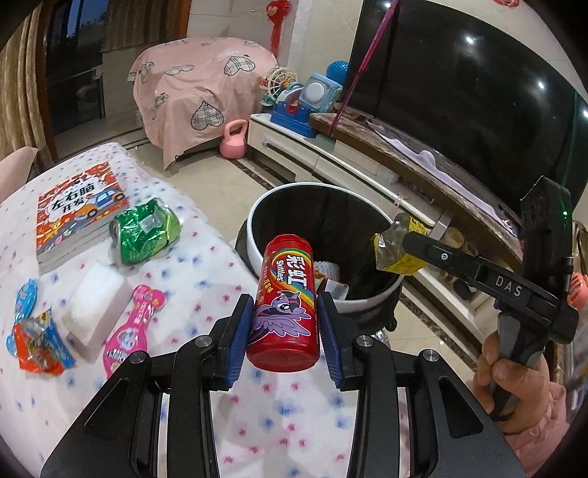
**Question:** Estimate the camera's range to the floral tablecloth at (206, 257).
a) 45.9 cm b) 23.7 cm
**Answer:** b) 23.7 cm

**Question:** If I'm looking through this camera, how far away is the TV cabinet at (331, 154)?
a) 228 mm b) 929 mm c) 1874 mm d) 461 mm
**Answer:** b) 929 mm

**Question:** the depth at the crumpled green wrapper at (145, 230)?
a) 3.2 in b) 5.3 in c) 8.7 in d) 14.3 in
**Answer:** c) 8.7 in

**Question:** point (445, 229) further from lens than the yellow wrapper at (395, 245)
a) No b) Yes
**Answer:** b) Yes

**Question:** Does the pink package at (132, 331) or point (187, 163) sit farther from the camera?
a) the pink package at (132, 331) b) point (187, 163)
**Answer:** b) point (187, 163)

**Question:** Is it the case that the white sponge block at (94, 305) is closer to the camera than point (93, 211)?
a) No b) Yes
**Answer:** b) Yes

